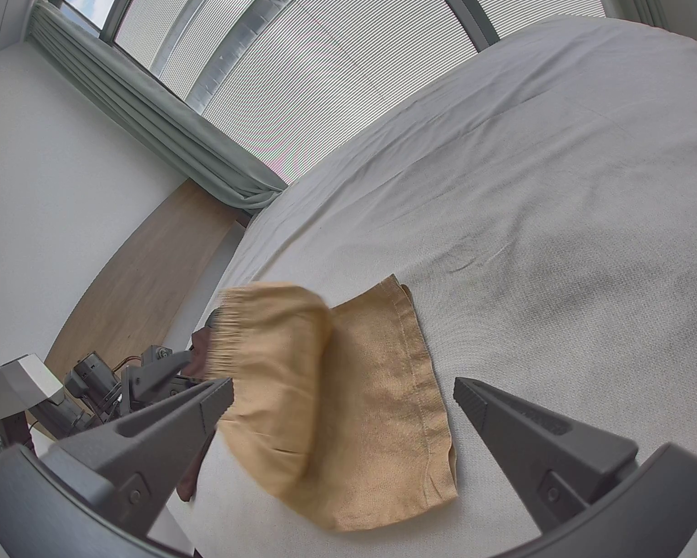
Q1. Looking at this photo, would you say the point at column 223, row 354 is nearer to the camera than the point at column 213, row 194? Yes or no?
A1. Yes.

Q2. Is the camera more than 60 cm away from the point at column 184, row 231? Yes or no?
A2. Yes.

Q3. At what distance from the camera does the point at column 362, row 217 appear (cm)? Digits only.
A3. 46.8

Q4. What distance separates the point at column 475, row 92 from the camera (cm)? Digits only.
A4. 46.0

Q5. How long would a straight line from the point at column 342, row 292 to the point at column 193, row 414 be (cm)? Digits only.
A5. 31.9

